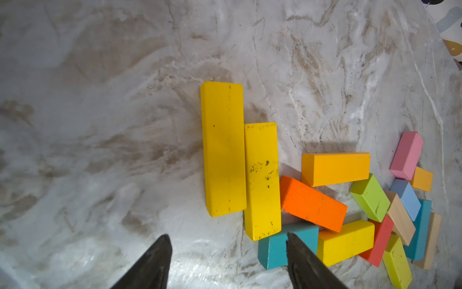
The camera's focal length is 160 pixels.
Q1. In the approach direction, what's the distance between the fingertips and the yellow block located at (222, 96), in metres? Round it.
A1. 0.06 metres

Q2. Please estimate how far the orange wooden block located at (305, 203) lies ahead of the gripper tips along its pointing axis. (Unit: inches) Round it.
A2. 2 inches

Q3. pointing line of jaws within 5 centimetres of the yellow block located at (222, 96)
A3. no

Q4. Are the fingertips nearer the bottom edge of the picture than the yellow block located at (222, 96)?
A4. yes

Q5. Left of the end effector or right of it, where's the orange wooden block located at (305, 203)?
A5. right

